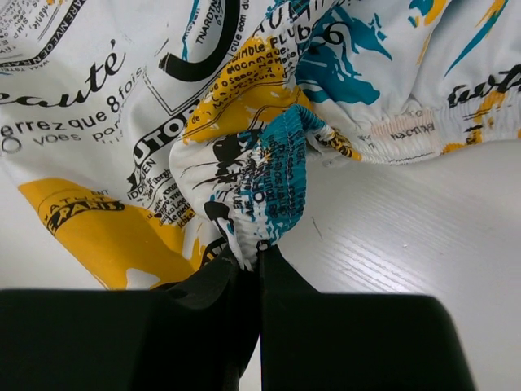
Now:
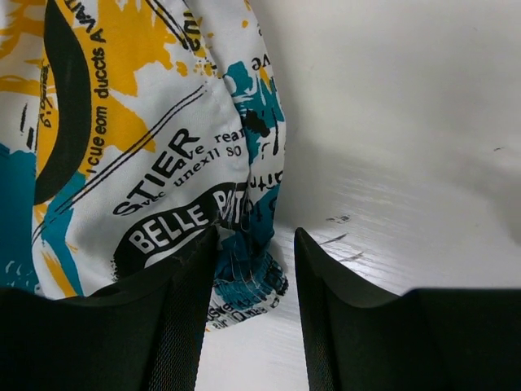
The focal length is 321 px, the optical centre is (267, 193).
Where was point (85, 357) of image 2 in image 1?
on the gripper
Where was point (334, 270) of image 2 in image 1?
on the gripper
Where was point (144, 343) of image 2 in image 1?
on the gripper
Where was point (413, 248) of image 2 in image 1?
out of view
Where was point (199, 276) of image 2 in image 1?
on the gripper
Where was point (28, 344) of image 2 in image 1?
on the gripper
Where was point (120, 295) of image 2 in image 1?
on the gripper
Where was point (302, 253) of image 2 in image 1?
on the gripper
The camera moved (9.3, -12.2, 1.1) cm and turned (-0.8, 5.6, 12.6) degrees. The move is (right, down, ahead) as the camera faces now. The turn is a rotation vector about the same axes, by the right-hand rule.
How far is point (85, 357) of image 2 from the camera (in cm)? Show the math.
In image 1: it moves with the camera, so can't triangulate
Depth ≈ 5.0 cm
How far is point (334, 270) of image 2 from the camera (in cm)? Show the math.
In image 1: it moves with the camera, so can't triangulate
Depth ≈ 9.3 cm
